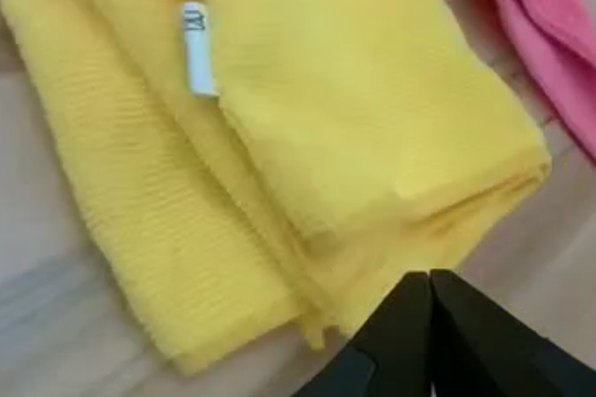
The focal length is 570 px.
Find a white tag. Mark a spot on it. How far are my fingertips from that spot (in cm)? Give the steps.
Where the fingertips would meet: at (425, 296), depth ≈ 11.0 cm
White tag: at (194, 13), depth ≈ 12.6 cm
Forward = object depth − fingertip depth = 12.6 − 11.0 = 1.6 cm
Right of the fingertips ≈ -5.0 cm
Down from the fingertips ≈ -6.0 cm
Straight-line distance = √(forward² + right² + down²) = √(1.6² + (-5.0)² + (-6.0)²) = 8.0 cm
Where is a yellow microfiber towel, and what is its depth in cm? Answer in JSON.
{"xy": [283, 190], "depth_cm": 12.4}
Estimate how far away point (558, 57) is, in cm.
28.3
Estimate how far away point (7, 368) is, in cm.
11.3
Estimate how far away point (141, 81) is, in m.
0.131
